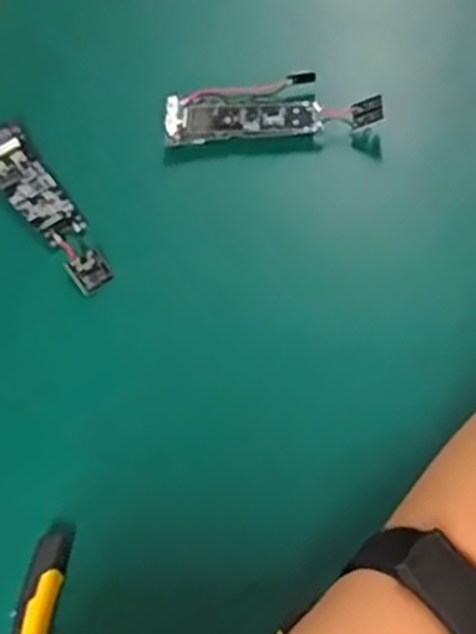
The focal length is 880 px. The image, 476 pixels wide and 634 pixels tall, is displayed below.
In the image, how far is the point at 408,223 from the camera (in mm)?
457

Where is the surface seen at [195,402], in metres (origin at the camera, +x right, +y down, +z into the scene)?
(-0.021, 0.044, 0.456)

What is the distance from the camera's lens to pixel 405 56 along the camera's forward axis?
0.495 m

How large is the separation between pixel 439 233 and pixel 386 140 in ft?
0.191

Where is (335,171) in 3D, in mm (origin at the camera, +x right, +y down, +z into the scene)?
(53, -78, 466)

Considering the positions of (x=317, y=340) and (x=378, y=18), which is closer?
(x=317, y=340)

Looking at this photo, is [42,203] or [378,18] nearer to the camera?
[42,203]

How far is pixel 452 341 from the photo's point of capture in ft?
1.494

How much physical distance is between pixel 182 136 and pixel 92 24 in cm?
11.2

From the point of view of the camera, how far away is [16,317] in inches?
17.48

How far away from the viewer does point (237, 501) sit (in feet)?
1.461

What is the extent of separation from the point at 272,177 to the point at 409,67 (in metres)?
0.105

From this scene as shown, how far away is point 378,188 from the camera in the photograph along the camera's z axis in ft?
1.510

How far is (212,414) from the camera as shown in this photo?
45.6 centimetres

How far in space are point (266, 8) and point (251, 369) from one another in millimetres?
222

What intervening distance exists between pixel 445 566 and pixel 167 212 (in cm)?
25.9

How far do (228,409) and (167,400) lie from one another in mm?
32

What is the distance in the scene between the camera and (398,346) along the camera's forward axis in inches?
18.18

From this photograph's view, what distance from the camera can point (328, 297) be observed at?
467 millimetres

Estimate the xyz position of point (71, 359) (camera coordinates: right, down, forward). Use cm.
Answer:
(-8.0, 2.1, 44.4)

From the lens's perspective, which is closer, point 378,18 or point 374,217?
point 374,217
